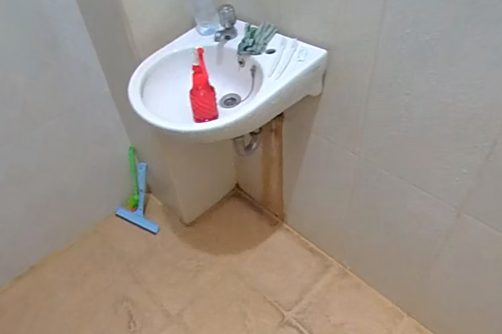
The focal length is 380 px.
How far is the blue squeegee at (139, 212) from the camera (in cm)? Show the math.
Endpoints: (141, 162), (141, 228)
Real size ≈ 28.7 cm
Size in pixels = 228 − 162 = 66 px
Depth = focal length × real size / size in pixels = 380 × 28.7 / 66 = 165.2 cm
